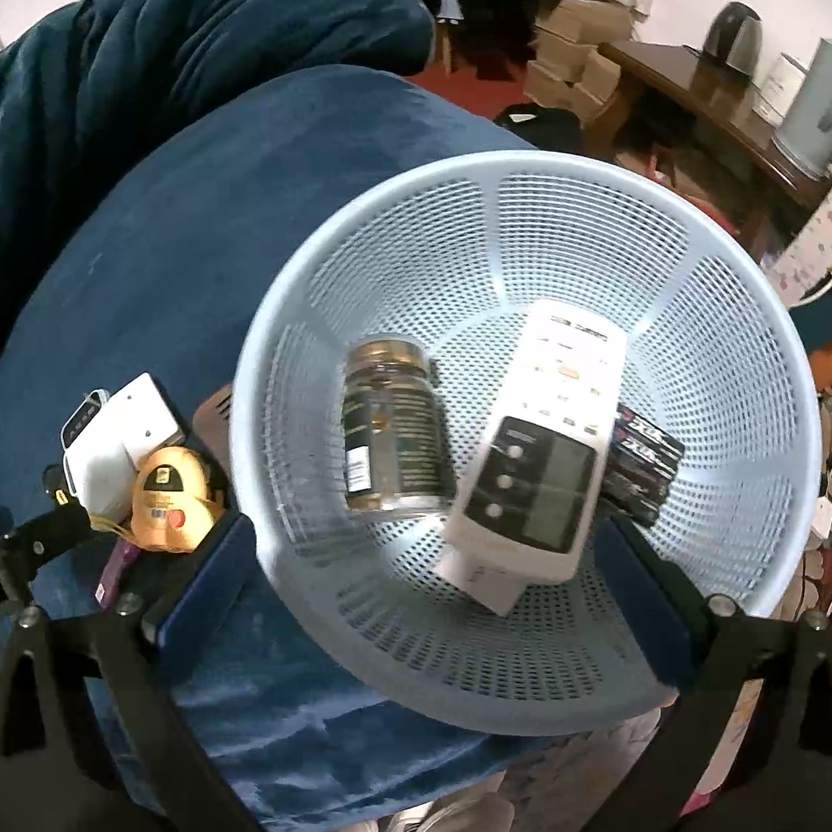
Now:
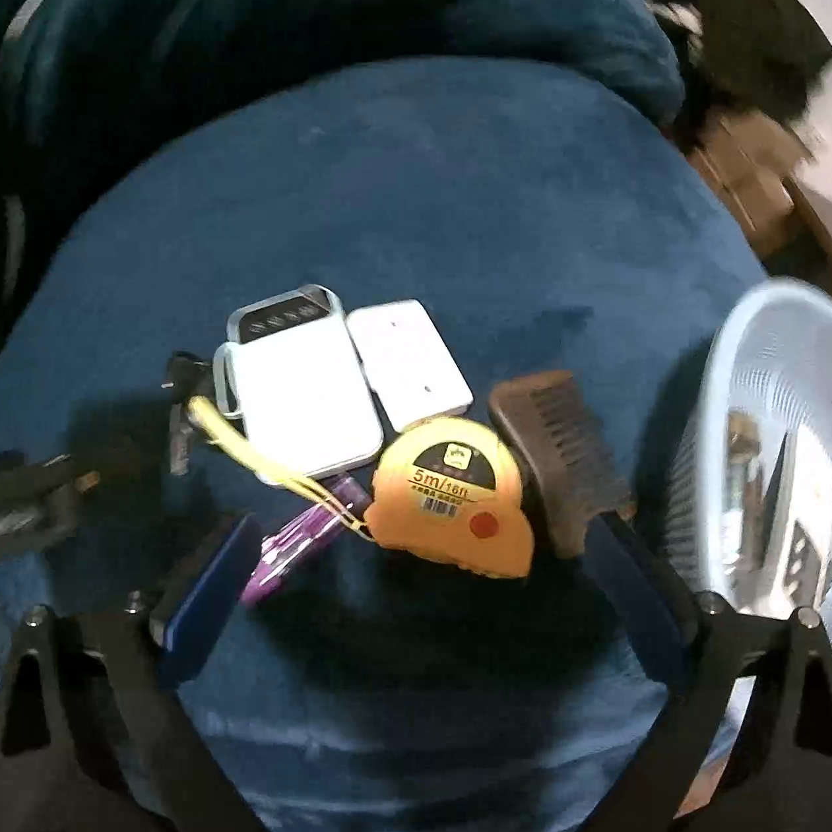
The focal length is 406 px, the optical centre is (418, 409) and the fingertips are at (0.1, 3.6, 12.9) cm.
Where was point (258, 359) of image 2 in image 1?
[75, 454]
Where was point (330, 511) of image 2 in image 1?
[123, 537]
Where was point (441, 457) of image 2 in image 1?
[155, 479]
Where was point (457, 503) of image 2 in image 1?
[165, 508]
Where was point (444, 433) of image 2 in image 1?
[156, 461]
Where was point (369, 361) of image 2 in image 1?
[120, 430]
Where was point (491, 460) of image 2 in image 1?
[179, 470]
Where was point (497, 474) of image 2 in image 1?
[183, 478]
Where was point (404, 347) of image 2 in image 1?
[135, 410]
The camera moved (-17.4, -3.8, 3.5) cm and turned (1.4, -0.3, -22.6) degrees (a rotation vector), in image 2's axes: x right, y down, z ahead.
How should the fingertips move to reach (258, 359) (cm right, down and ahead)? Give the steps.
In image 1: (75, 454)
Lens distortion: too large to triangulate
Estimated depth ~ 19.0 cm
Right of the camera ~ -8.0 cm
Down from the camera ~ -2.5 cm
From the fingertips = (right, down, depth) - fingertips = (-8.0, -2.5, 19.0) - (0.1, 3.6, 12.9) = (-8.1, -6.1, 6.1) cm
Between the fingers? no
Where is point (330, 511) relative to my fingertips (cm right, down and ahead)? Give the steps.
In image 1: (123, 537)
Lens distortion: too large to triangulate
Estimated depth ~ 17.8 cm
Right of the camera ~ -4.0 cm
Down from the camera ~ 4.7 cm
From the fingertips = (right, down, depth) - fingertips = (-4.0, 4.7, 17.8) - (0.1, 3.6, 12.9) = (-4.1, 1.1, 4.9) cm
Between the fingers? no
